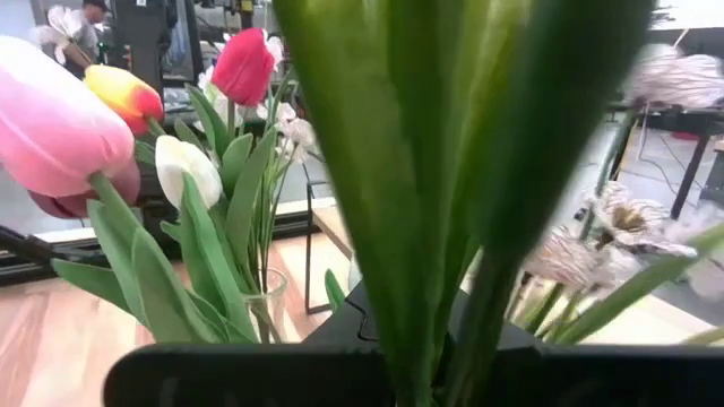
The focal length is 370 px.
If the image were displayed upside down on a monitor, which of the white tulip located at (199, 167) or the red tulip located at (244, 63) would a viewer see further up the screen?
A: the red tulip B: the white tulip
B
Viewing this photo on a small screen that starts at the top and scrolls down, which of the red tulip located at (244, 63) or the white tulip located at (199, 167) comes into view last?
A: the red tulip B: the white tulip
B
